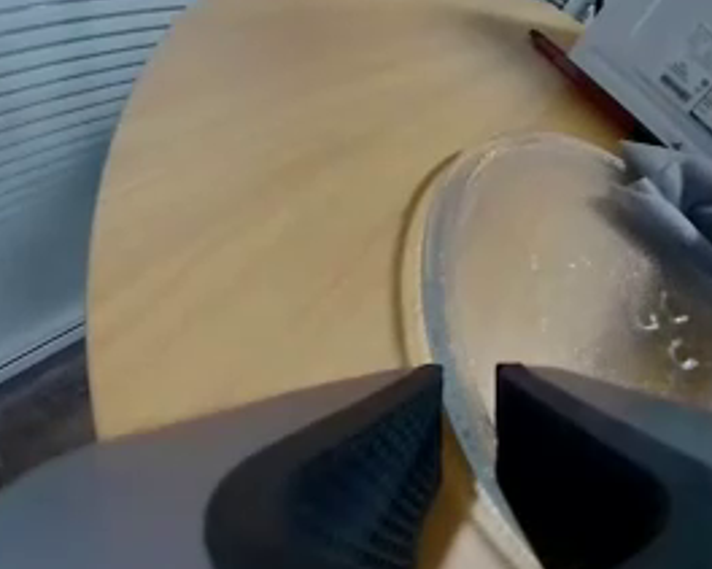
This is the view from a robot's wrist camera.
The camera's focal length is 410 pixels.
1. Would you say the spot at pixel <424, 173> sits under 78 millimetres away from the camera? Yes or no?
no
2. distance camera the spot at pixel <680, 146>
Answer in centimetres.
approx. 25.3 centimetres
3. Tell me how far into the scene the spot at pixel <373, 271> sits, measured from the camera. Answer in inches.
approx. 5.3 inches
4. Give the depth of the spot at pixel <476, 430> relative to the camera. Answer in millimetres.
approx. 126 millimetres
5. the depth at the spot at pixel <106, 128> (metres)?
approx. 0.460 metres
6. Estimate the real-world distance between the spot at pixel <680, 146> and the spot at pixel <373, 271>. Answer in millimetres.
approx. 302 millimetres
